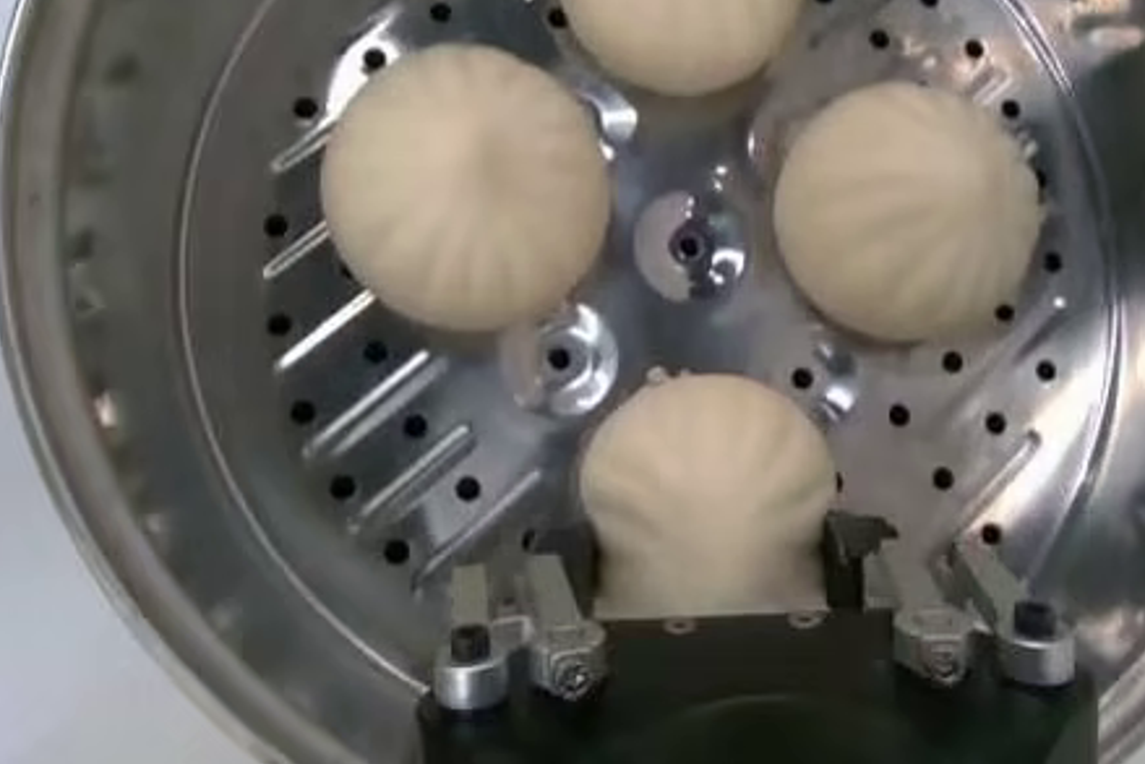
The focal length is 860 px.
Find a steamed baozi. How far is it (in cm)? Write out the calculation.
Pixel: (906, 186)
Edge pixels: (775, 212), (1039, 212)
Size in pixels = 1039 - 775 = 264 px
Real size ≈ 7.1 cm
Distance from the camera = focal length × real size / size in pixels = 860 × 7.1 / 264 = 23.1 cm
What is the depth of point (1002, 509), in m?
0.26
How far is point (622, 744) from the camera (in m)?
0.13
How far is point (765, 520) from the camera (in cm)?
22.2
